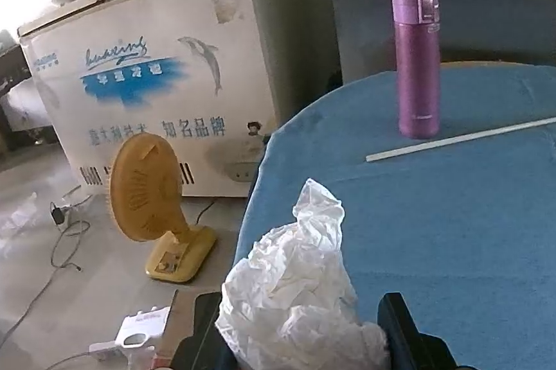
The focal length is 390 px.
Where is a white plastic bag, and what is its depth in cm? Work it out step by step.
Pixel: (287, 316)
Edges: (218, 327), (350, 283)
Size in pixels = sqrt((350 - 218)^2 + (327 - 283)^2) = 139 px
Actual size: about 3.5 cm
Depth = focal length * actual size / size in pixels = 390 * 3.5 / 139 = 9.8 cm
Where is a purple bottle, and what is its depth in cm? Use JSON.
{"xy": [416, 6], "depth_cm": 44.8}
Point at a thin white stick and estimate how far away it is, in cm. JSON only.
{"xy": [516, 128], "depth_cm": 56.0}
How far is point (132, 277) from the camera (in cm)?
126.8
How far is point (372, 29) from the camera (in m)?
0.902
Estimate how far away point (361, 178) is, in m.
0.502
